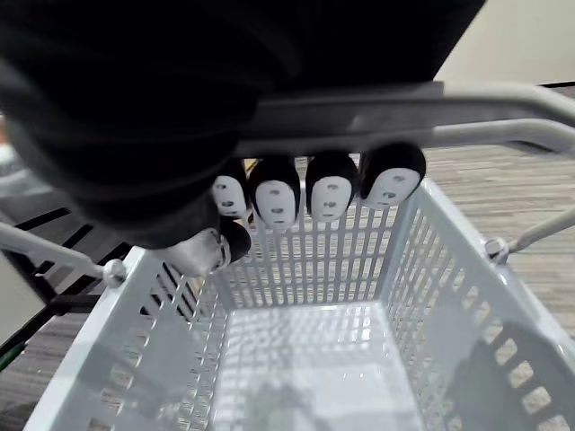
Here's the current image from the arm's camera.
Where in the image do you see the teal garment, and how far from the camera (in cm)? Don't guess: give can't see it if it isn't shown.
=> can't see it
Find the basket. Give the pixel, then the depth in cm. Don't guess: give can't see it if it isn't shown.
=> (305, 260), 34.2cm
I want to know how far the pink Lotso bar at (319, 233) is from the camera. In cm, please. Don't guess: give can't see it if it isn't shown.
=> can't see it
